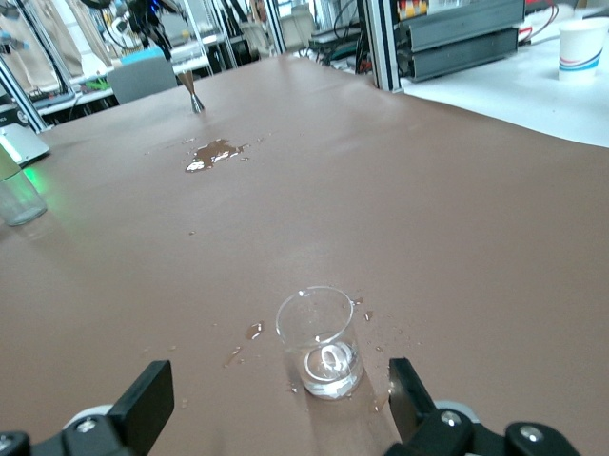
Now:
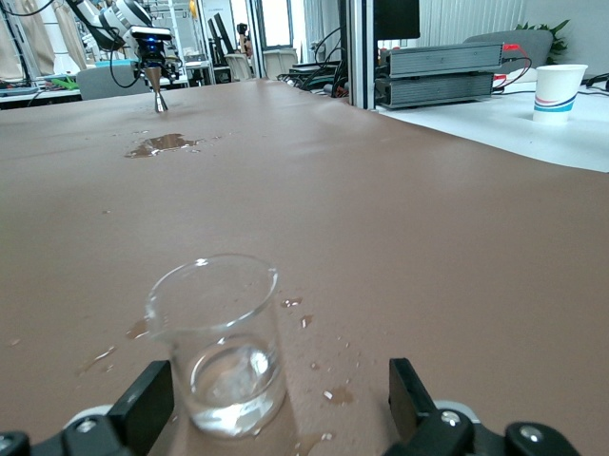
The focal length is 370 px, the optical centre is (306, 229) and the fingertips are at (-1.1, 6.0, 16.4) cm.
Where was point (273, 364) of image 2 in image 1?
[355, 355]
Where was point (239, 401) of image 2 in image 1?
[337, 378]
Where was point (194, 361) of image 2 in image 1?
[305, 354]
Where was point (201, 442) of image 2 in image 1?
[316, 402]
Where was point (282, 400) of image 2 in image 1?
[362, 374]
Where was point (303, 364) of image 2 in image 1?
[371, 348]
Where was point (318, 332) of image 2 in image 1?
[378, 324]
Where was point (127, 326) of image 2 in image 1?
[244, 329]
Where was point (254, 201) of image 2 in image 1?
[309, 211]
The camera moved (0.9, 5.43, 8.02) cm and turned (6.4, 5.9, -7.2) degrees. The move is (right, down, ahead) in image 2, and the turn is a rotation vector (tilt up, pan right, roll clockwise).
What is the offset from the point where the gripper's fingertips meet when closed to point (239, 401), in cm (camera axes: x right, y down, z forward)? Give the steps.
Match in image 1: (337, 378)
Lens distortion: small
With the camera's turn undone = (337, 378) rotated by (-6.4, -5.9, 7.2) degrees = (277, 429)
Disparity in x = 277 - 239 = 38 px
Pixels from centre = 277 - 306 = -29 px
Depth = (focal length * move right - pixels from centre * move ahead) / disparity = (370 * 0.9 - (-29) * 8.02) / 38 = (333 - (-232.58)) / 38 = 565.58 / 38 = 14.9 cm
Right of the camera = (x - centre x) * depth / focal length = (239 - 306) * 14.9 / 370 = -2.7 cm
Down from the camera = (y - centre y) * depth / focal length = (401 - 229) * 14.9 / 370 = 6.9 cm
Offset = (right, down, depth) - fingertips = (-2.7, 6.9, 14.9) - (-1.1, 6.0, 16.4) = (-1.6, 0.9, -1.5) cm
Would the fingertips close on that exact spot? yes
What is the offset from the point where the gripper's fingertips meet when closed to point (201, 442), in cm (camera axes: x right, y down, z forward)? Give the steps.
Match in image 1: (316, 402)
Lens distortion: small
With the camera's turn undone = (316, 402) rotated by (-6.4, -5.9, 7.2) degrees = (251, 454)
Disparity in x = 251 - 201 = 50 px
Pixels from centre = 251 - 306 = -55 px
Depth = (focal length * move right - pixels from centre * move ahead) / disparity = (370 * 0.9 - (-55) * 8.02) / 50 = (333 - (-441.1)) / 50 = 774.1 / 50 = 15.5 cm
Right of the camera ≈ -4.5 cm
Down from the camera ≈ 9.1 cm
Offset = (right, down, depth) - fingertips = (-4.5, 9.1, 15.5) - (-1.1, 6.0, 16.4) = (-3.4, 3.1, -0.9) cm
Would the fingertips close on that exact spot? no
